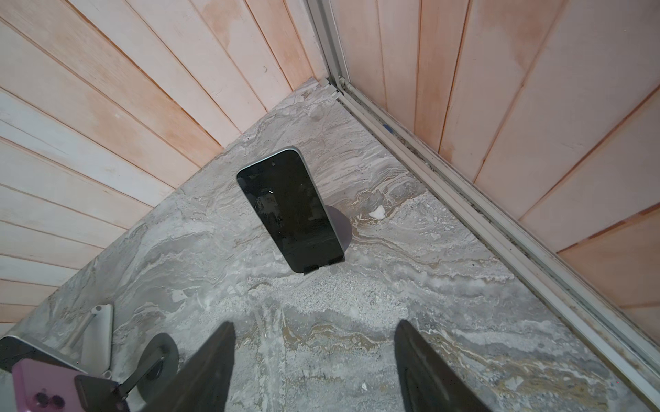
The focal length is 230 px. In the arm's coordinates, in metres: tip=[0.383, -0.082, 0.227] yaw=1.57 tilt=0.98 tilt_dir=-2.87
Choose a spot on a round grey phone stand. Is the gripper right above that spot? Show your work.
Round grey phone stand: pixel (344, 229)
Going straight down, the gripper lands at: (378, 327)
Error right in the picture ≈ -0.032 m
Error up in the picture ≈ 0.118 m
Picture right, in the arm's axes = (cos(yaw), sin(yaw)) = (cos(1.57), sin(1.57)) = (0.001, 1.000)
Picture up, in the arm's axes = (-sin(yaw), cos(yaw)) = (-1.000, 0.001)
Move = error right × picture right + error up × picture up = -0.032 × (0.001, 1.000) + 0.118 × (-1.000, 0.001) = (-0.118, -0.032) m
Target = tip + move = (0.383, -0.082) + (-0.118, -0.032) = (0.265, -0.114) m
Distance to move = √((-0.118)² + (-0.032)²) = 0.122 m
Lined up (within 0.02 m)? 0.122 ≥ 0.02, so no
